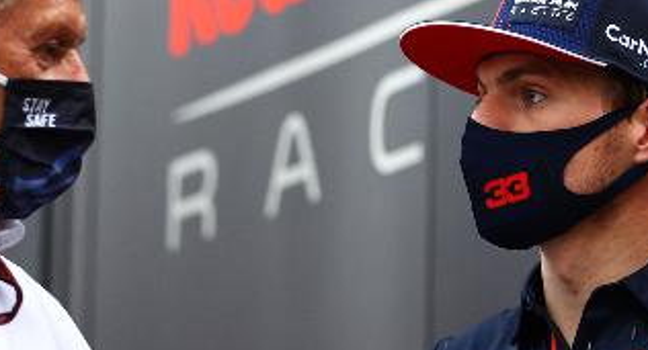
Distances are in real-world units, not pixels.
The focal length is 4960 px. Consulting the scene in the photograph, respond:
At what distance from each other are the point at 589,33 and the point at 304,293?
2.09 metres

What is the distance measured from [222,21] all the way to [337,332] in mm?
857

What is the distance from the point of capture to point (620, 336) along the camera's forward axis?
201 inches

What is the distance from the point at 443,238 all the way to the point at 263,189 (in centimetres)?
81

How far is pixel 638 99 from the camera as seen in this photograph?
5315 mm

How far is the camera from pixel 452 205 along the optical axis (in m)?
6.69

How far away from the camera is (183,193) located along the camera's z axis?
793cm

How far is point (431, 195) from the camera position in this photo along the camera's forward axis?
22.2 ft

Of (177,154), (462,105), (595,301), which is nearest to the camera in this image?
(595,301)

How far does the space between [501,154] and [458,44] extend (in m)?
0.36

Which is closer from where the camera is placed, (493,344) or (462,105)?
(493,344)

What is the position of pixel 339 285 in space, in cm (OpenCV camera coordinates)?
(2, 16, 707)

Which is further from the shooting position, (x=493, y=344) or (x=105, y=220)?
(x=105, y=220)

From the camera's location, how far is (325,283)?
23.5 feet

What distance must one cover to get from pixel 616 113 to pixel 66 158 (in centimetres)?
60

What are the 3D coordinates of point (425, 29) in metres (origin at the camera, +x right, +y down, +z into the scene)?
(0.11, -0.16, 5.52)

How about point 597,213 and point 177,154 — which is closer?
point 597,213

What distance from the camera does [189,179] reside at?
25.8 feet

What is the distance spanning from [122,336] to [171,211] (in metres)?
0.34

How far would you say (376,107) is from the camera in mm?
6960

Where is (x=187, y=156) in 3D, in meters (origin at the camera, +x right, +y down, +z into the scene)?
(-0.22, -0.03, 7.86)

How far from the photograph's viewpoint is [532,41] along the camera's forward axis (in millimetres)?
5239

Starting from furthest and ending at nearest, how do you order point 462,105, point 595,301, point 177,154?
1. point 177,154
2. point 462,105
3. point 595,301
